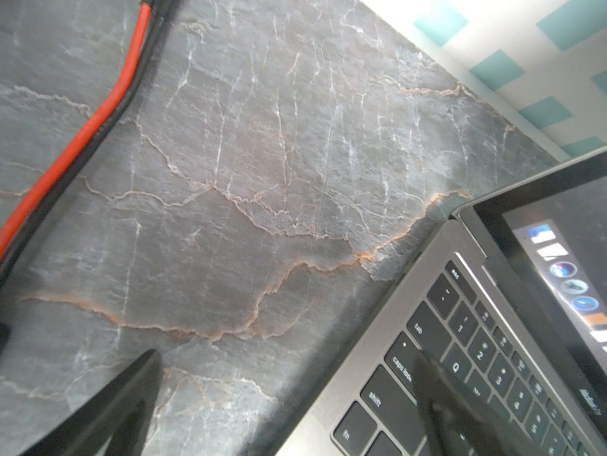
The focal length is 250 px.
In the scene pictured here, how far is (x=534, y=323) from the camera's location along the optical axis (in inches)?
6.49

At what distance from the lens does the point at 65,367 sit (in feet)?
0.27

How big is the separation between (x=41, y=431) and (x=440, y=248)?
18.0 cm

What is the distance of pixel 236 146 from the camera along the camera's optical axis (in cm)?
11.2

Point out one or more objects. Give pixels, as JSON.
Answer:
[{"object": "red-and-black cable", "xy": [54, 177]}]

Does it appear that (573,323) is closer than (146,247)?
No

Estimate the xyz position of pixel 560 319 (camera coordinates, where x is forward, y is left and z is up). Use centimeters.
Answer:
(15.8, -14.5, -4.9)

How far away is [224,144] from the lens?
0.11 meters

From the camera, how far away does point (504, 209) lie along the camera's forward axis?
0.456 feet

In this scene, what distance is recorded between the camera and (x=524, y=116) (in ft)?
0.76

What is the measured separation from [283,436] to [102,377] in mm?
74

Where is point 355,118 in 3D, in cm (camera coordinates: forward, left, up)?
(13.9, -2.8, 5.5)

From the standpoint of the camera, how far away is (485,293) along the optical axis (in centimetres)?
15.3

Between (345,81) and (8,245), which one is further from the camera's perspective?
(345,81)

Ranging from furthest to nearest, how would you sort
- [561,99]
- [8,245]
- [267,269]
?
1. [561,99]
2. [267,269]
3. [8,245]

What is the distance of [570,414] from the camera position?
0.563 feet

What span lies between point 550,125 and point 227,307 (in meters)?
0.30

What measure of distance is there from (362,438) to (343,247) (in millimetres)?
80
